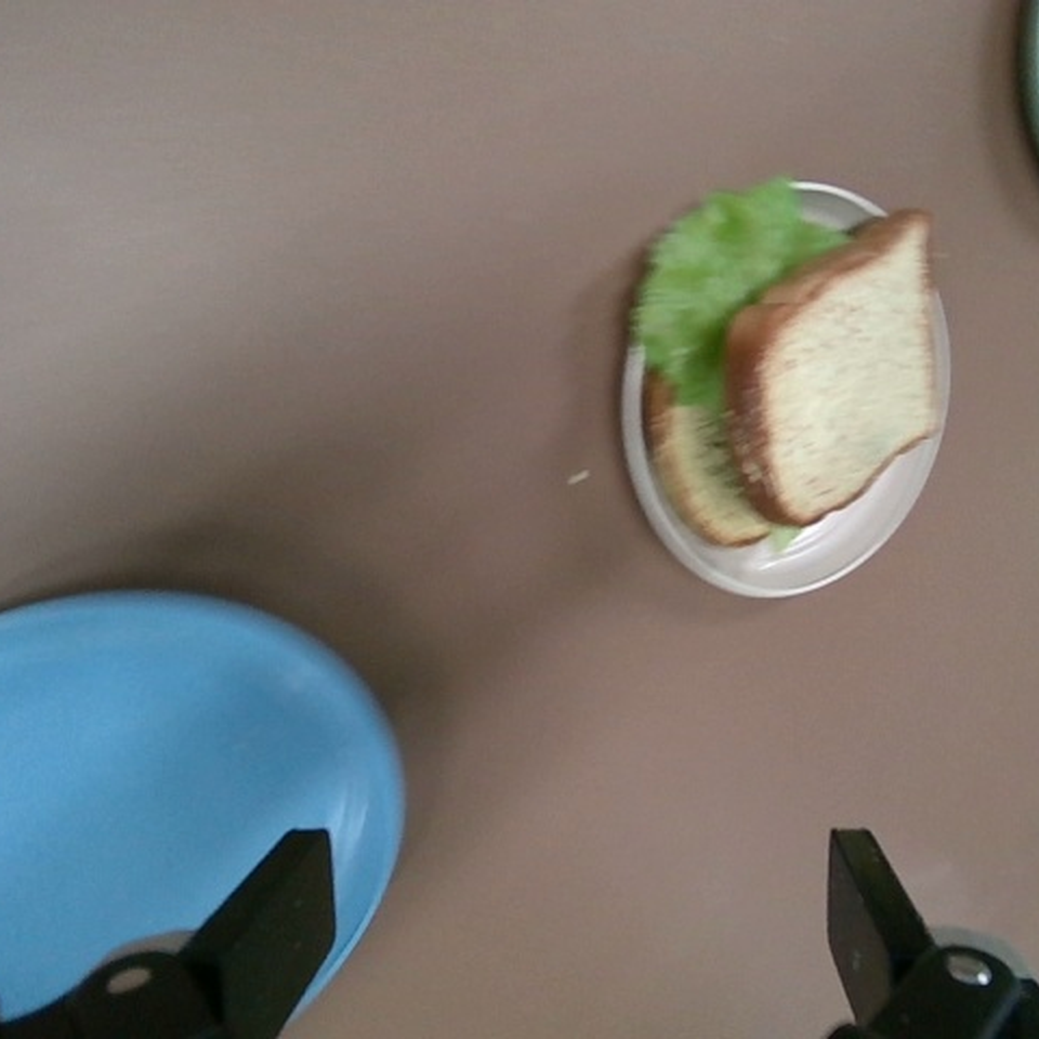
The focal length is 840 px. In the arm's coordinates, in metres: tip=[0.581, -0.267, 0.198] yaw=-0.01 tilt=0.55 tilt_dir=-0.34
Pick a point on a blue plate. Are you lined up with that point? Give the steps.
Blue plate: at (137, 741)
Where the gripper would land: (348, 570)
Gap right in the image ≈ -0.084 m
Gap up in the image ≈ -0.049 m
Image right, in the arm's axes = (cos(yaw), sin(yaw)) = (cos(-0.01), sin(-0.01)) = (1.000, -0.010)
Image up, in the arm's axes = (-sin(yaw), cos(yaw)) = (0.010, 1.000)
Move = gap right · image right + gap up · image up = -0.084 · (1.000, -0.010) + (-0.049) · (0.010, 1.000) = (-0.084, -0.048) m
Target = tip + move = (0.581, -0.267) + (-0.084, -0.048) = (0.497, -0.315) m
Distance to move = √((-0.084)² + (-0.048)²) = 0.097 m
Lined up (within 0.02 m)? 0.097 ≥ 0.02, so no
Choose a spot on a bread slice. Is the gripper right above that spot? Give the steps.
Bread slice: at (830, 358)
Where the gripper would land: (348, 570)
Gap right in the image ≈ 0.200 m
Gap up in the image ≈ 0.078 m
Image right, in the arm's axes = (cos(yaw), sin(yaw)) = (cos(-0.01), sin(-0.01)) = (1.000, -0.010)
Image up, in the arm's axes = (-sin(yaw), cos(yaw)) = (0.010, 1.000)
Move = gap right · image right + gap up · image up = 0.200 · (1.000, -0.010) + 0.078 · (0.010, 1.000) = (0.201, 0.076) m
Target = tip + move = (0.581, -0.267) + (0.201, 0.076) = (0.782, -0.191) m
Distance to move = √(0.201² + 0.076²) = 0.215 m
Lined up (within 0.02 m)? 0.215 ≥ 0.02, so no
